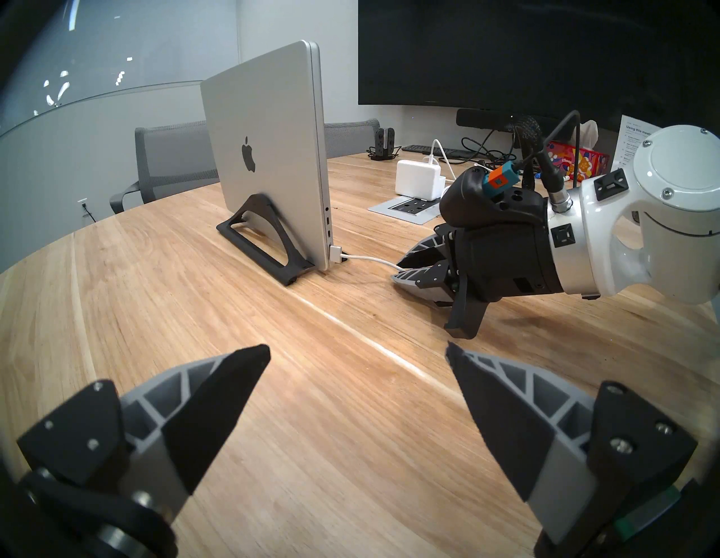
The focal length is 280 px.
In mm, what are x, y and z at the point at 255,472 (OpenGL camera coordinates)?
(-61, -116, -147)

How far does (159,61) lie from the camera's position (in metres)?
1.610

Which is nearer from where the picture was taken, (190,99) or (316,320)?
(316,320)

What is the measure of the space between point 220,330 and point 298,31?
205.2 centimetres

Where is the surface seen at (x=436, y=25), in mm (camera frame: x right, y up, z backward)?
(322, 1026, -944)

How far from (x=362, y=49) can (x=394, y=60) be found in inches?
7.47

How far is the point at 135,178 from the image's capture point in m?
1.780

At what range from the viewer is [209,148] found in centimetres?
128.2

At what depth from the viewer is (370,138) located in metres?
1.287

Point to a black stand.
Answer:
(269, 249)

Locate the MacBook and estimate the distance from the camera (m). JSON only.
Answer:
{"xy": [265, 156], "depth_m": 0.311}

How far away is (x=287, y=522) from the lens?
12.5cm

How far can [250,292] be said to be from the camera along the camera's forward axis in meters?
0.299

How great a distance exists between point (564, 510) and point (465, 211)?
0.562ft

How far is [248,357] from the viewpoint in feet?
0.313

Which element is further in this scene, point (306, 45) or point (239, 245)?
point (239, 245)

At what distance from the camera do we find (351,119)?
155.9cm

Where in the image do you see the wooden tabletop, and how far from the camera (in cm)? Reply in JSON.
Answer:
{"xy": [155, 312], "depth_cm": 26.6}

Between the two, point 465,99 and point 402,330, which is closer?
point 402,330

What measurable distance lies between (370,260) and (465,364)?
275mm

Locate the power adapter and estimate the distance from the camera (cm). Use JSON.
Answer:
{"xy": [418, 178], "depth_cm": 56.5}
